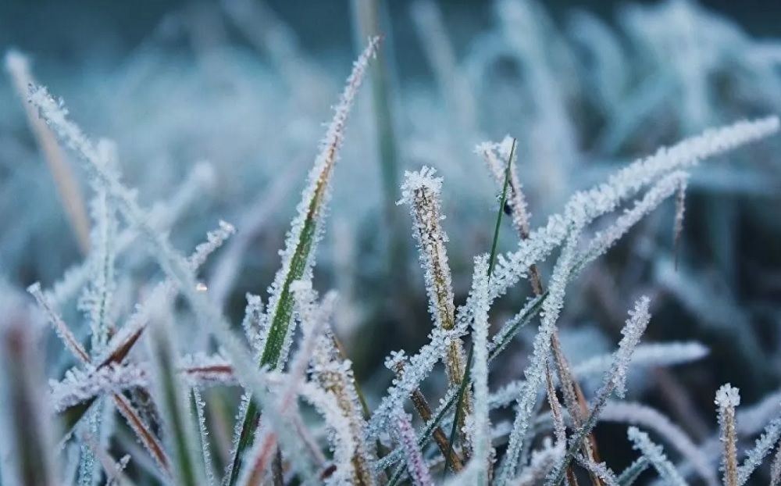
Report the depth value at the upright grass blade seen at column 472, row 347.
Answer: 18.7 centimetres
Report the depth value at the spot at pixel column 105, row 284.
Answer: 21.8 centimetres
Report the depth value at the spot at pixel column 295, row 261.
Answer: 19.7 centimetres
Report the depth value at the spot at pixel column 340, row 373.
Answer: 18.7 centimetres
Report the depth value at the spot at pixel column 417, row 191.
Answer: 19.4 centimetres
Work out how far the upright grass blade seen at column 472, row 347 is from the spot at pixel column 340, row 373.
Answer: 2.0 centimetres
